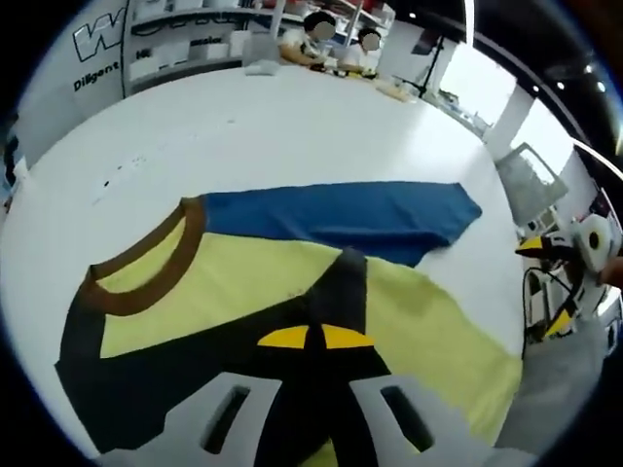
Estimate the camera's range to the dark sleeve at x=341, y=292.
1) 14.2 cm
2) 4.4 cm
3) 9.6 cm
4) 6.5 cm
1) 14.2 cm
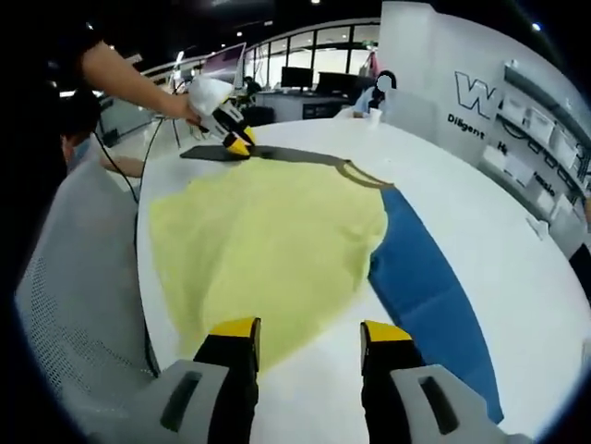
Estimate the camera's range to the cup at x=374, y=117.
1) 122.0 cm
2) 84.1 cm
2) 84.1 cm
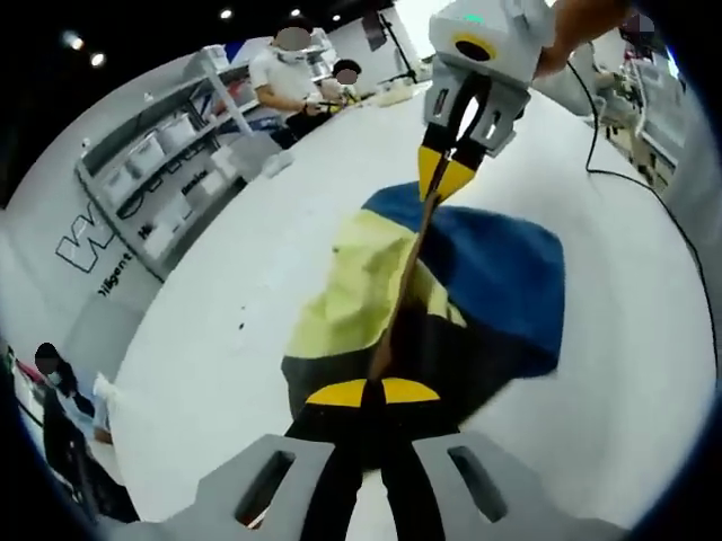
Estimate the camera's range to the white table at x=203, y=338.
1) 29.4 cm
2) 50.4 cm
1) 29.4 cm
